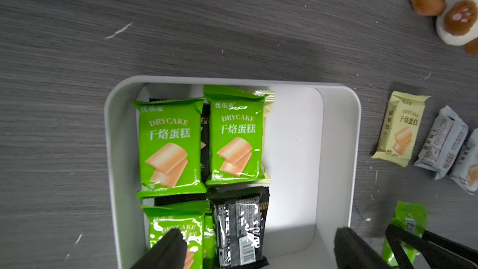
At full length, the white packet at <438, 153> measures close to 8 cm.
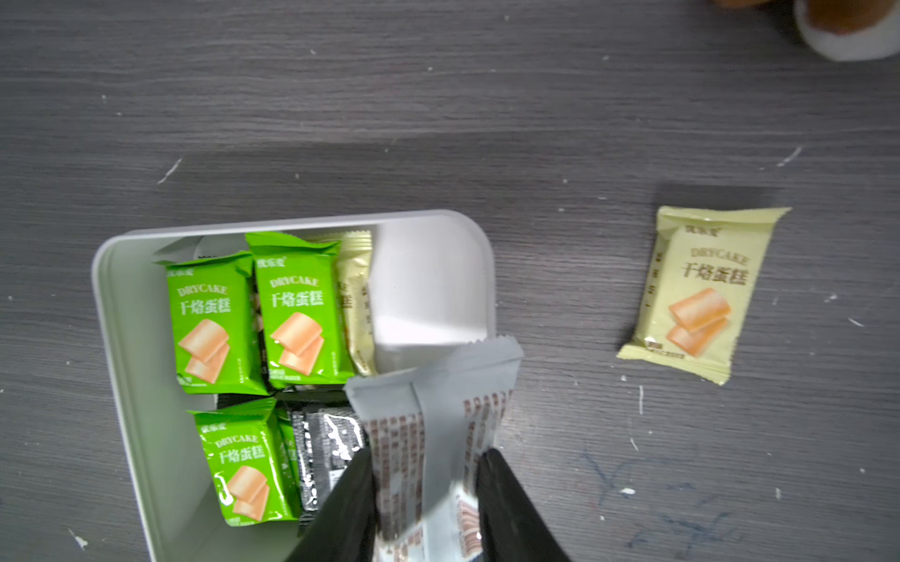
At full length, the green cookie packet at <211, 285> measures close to 7 cm.
